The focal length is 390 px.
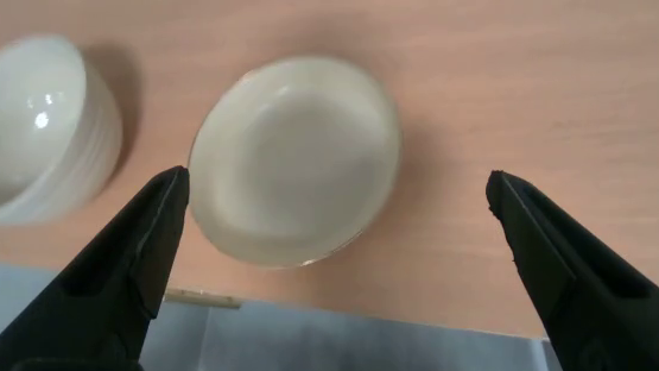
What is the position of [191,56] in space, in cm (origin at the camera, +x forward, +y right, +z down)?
(34.7, -12.4, -11.6)

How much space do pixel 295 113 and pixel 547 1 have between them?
193 millimetres

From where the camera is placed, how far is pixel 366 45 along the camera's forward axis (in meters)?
0.30

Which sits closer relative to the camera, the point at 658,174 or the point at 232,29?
the point at 658,174

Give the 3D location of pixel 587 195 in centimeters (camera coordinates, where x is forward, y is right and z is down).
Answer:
(21.9, 14.1, 0.6)

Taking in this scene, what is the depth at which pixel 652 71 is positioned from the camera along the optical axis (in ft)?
0.78

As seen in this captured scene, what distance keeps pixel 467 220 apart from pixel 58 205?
0.27 meters

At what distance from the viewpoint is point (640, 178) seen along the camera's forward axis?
21.6 cm

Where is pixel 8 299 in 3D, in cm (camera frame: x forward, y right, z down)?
(56.7, -48.8, 17.3)

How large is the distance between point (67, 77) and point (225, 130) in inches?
5.79

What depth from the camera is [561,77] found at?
251 millimetres

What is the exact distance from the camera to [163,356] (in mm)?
905

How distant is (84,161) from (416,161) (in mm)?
225

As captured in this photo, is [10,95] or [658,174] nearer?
[658,174]

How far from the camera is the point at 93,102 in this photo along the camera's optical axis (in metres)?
0.27

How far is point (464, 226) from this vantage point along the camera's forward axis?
8.98 inches

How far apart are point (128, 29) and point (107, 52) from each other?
3.3cm

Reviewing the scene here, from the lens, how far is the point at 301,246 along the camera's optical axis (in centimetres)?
24.4

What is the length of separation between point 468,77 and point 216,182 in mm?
188

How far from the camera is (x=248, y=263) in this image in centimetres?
22.9

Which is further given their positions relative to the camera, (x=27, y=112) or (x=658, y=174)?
(x=27, y=112)
